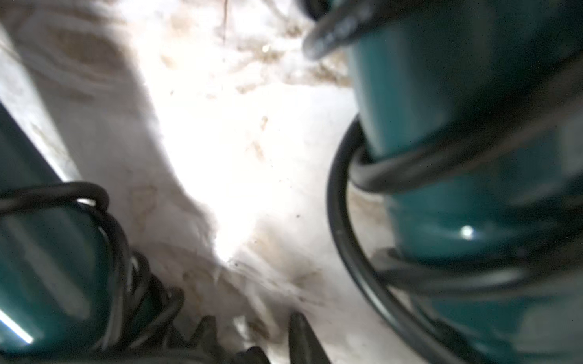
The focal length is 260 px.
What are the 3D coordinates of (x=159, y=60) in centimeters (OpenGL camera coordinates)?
(-4.0, 3.4, -7.4)

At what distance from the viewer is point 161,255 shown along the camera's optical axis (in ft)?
0.31

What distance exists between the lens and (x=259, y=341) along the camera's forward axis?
102 millimetres

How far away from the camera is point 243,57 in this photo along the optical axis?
0.237 feet

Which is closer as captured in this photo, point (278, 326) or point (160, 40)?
point (160, 40)

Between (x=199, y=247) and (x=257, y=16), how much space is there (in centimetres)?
7.1

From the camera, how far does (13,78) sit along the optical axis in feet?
0.26

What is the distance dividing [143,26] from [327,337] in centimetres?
11.2

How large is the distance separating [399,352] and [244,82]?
0.320ft

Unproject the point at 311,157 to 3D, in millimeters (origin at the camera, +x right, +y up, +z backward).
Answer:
(5, 7, -79)

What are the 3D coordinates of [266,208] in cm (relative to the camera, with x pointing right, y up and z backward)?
(-0.9, -0.8, -8.5)

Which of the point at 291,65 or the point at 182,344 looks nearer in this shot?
the point at 291,65

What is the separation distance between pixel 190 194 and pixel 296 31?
2.23 inches

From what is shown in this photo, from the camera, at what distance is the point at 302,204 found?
3.30 inches

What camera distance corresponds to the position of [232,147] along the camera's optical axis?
0.263 feet

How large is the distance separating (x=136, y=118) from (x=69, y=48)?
0.03 metres

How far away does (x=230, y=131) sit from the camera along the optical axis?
0.08 meters

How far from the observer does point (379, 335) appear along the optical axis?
9.6 centimetres

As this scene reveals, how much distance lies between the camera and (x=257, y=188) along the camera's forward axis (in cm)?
8.4

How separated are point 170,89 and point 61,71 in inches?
1.54

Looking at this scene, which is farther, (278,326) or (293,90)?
(278,326)
